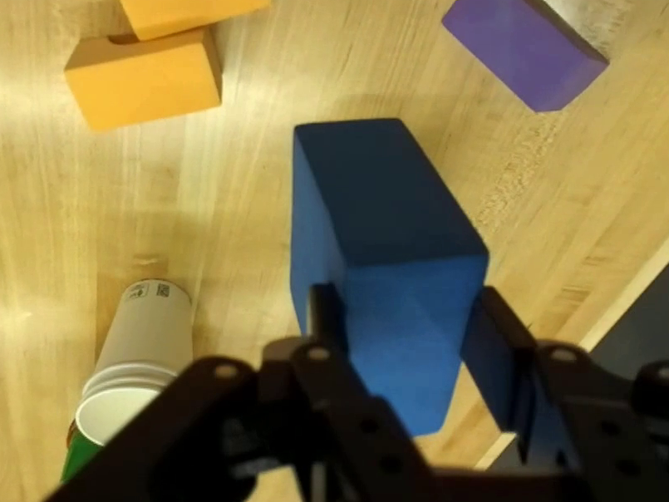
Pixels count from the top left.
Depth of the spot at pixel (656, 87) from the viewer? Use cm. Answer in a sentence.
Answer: Its depth is about 39.8 cm.
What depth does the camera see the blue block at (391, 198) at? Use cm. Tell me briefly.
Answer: 17.4 cm or so.
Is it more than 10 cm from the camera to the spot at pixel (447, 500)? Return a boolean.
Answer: False
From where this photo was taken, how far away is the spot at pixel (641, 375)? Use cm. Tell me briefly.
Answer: Roughly 12.3 cm from the viewpoint.
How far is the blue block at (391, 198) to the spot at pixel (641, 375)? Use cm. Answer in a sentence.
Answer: I get 7.8 cm.
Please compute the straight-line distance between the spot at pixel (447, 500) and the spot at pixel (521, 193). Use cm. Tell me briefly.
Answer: approx 39.2 cm
